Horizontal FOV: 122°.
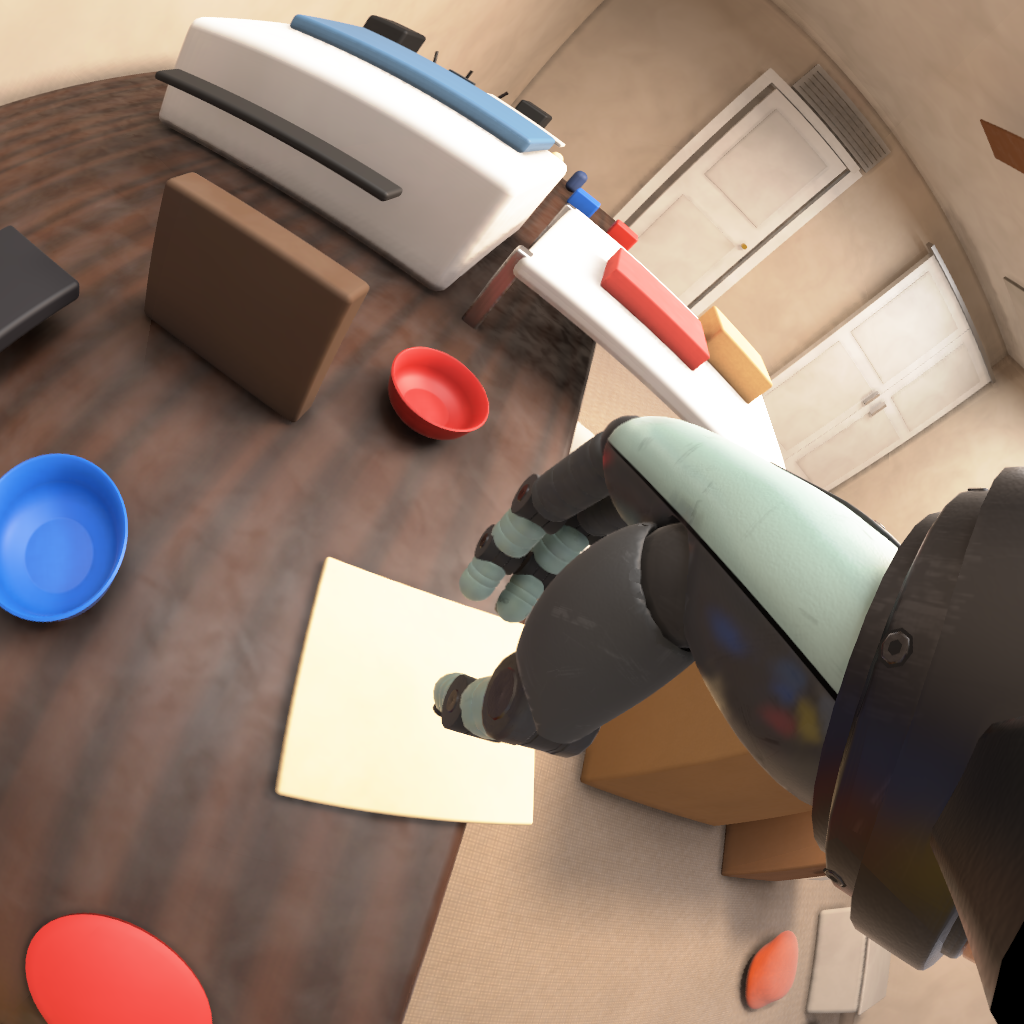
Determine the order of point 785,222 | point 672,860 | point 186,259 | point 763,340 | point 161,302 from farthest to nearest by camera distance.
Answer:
1. point 763,340
2. point 785,222
3. point 672,860
4. point 161,302
5. point 186,259

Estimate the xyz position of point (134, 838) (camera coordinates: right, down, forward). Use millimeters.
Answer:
(-199, 172, 156)

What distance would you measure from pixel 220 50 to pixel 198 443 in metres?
0.563

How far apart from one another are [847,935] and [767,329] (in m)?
4.155

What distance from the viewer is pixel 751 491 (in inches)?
2.69

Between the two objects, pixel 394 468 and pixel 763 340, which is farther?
pixel 763 340

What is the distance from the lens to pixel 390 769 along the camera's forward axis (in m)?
0.261

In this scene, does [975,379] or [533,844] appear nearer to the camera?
[533,844]

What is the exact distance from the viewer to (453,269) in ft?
1.726

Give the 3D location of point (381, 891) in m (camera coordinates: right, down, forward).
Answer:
(-0.079, 0.228, 0.220)

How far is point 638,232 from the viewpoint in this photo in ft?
9.896

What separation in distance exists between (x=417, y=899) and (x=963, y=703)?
318 mm

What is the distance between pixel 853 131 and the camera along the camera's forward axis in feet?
6.648

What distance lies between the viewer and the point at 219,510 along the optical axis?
281mm

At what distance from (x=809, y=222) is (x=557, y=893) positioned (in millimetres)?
4158

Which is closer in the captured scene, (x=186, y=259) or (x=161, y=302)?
(x=186, y=259)

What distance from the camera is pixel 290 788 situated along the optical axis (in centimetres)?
22.0

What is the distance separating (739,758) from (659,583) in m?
1.080

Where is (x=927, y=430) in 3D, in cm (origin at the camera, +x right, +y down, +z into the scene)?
(382.4, -75.0, 323.1)

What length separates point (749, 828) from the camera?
135.9 centimetres

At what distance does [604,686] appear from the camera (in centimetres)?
8.0

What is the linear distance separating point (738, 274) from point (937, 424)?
7.880 ft

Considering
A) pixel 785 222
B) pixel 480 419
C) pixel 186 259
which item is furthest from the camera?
pixel 785 222
